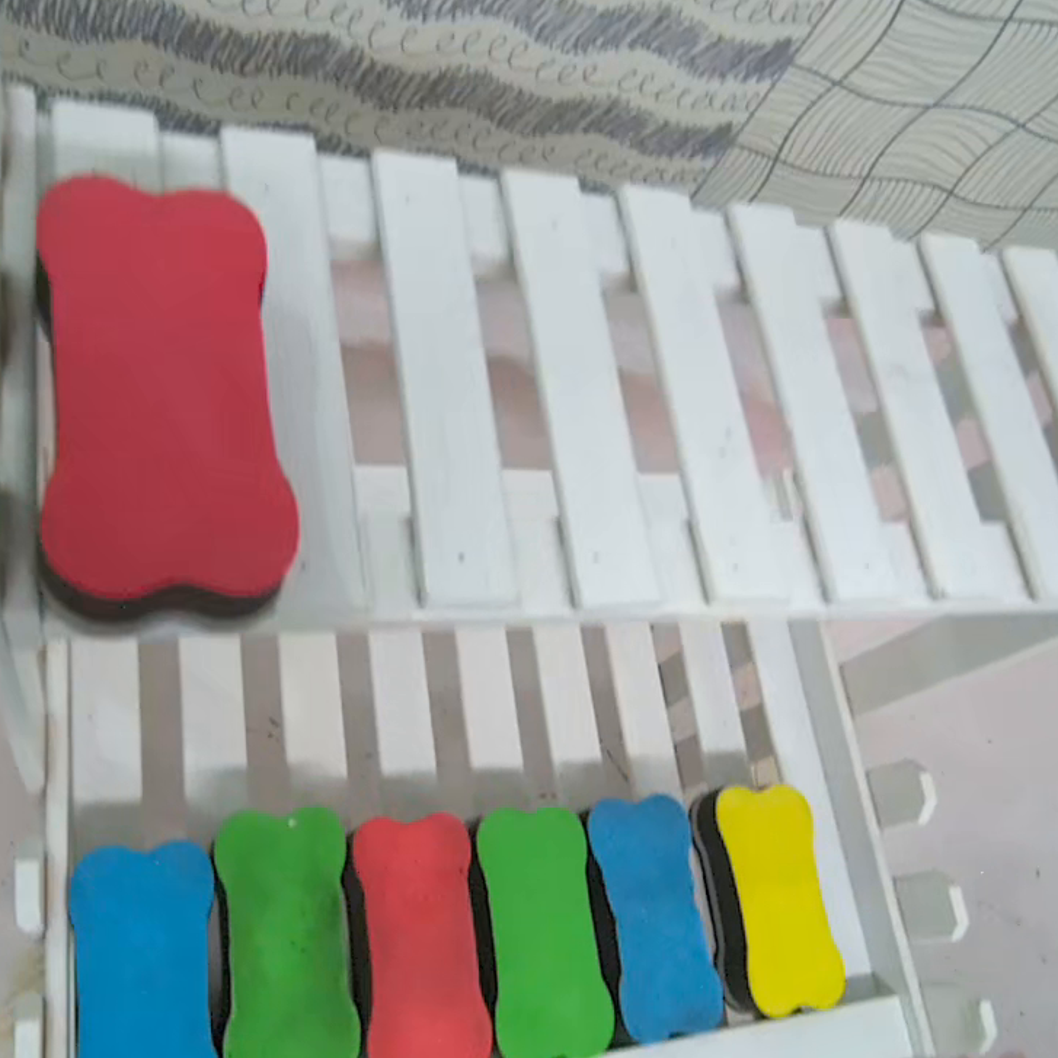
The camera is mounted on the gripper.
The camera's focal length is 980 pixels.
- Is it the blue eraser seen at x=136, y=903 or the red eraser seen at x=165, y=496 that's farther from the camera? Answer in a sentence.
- That's the blue eraser.
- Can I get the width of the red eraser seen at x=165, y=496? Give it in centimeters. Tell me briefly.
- The red eraser seen at x=165, y=496: about 3.2 cm.
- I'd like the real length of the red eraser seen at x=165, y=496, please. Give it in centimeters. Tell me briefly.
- close to 6.8 cm
